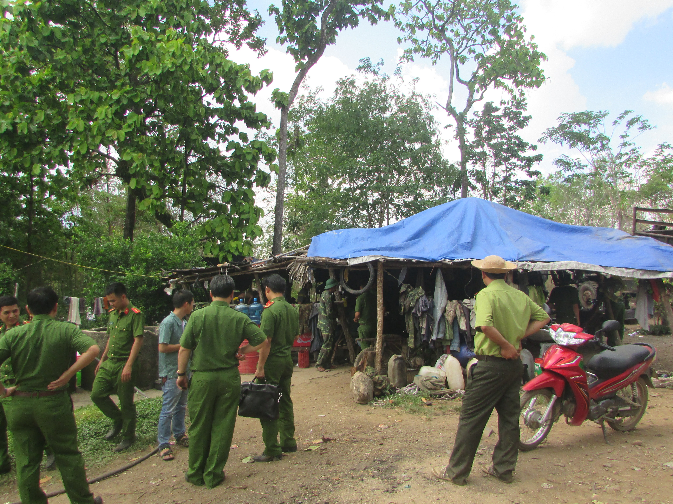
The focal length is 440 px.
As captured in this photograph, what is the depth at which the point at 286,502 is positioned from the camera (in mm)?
3447

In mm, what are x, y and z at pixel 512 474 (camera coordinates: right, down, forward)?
(1496, 1893, 3717)

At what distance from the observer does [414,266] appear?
7.65 metres

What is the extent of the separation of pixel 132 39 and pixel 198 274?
5.67 metres

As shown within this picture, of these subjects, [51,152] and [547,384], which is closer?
[547,384]

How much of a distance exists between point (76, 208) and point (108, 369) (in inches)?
666

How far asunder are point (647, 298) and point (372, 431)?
588 cm

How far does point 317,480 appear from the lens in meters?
3.82

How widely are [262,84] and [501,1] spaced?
1577 centimetres

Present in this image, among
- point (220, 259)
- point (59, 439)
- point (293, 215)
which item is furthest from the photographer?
point (293, 215)

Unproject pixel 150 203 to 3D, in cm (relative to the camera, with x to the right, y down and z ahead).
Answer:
(-458, -119, 1078)

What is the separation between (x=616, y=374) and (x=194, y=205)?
10280mm

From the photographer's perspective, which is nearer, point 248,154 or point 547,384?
point 547,384

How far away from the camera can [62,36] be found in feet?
33.4

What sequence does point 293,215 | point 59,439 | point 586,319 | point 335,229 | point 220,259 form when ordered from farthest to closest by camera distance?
point 293,215 → point 335,229 → point 220,259 → point 586,319 → point 59,439

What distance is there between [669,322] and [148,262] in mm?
11446

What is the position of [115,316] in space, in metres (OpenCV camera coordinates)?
(-2.41, 0.71, 4.78)

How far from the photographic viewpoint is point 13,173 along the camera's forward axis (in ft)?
38.9

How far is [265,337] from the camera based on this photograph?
3.84 meters

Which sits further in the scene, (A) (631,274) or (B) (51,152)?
(B) (51,152)

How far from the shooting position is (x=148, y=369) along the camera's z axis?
24.9ft

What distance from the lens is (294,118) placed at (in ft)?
65.7

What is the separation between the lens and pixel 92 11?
1101cm
